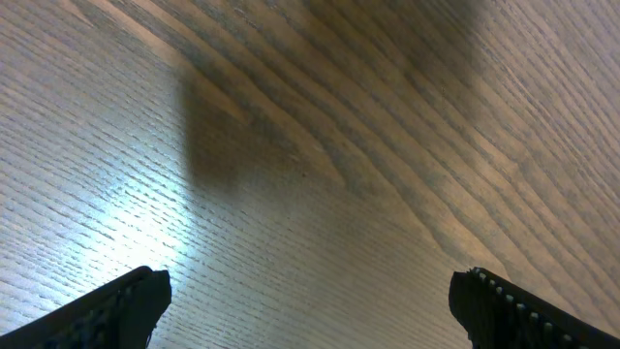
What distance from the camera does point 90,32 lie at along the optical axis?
0.427ft

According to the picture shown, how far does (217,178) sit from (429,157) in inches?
4.60

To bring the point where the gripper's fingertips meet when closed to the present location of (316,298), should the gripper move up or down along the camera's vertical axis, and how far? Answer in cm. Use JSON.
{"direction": "down", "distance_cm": 3.7}

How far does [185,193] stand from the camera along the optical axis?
15.3 centimetres

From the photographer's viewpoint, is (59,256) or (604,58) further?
(604,58)

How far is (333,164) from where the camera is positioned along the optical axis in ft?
0.547

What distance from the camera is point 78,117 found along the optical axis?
136 millimetres

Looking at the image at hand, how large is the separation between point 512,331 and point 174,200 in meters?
0.141

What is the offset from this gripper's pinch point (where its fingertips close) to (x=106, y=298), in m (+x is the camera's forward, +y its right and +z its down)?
(-0.022, -0.047, -0.005)

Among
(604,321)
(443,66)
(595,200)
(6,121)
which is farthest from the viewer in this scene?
(604,321)

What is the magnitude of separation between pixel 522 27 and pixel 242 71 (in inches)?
6.22

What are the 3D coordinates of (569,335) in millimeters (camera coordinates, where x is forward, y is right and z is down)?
(59, 49, 30)

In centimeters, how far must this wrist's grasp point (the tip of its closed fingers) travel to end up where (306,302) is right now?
9.5

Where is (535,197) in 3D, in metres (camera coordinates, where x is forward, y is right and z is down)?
(0.204, 0.146, 0.014)

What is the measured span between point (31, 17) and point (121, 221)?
9.1 cm

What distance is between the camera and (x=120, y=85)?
13.7 centimetres

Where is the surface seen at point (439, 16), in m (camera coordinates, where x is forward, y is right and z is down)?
(0.163, 0.066, -0.083)

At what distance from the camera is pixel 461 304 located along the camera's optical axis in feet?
0.324

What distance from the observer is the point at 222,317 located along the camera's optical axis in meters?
0.171

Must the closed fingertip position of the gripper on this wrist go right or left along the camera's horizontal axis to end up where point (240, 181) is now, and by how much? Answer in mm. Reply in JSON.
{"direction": "left", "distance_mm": 35}

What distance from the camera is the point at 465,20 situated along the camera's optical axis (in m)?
0.167

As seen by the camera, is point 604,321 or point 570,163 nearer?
point 570,163

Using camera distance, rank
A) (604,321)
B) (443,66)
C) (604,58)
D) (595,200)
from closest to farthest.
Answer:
1. (443,66)
2. (604,58)
3. (595,200)
4. (604,321)

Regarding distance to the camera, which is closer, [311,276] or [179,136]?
[179,136]

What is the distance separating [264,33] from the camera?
146 millimetres

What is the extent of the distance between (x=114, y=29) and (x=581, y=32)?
0.824 feet

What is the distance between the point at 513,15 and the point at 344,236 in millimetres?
155
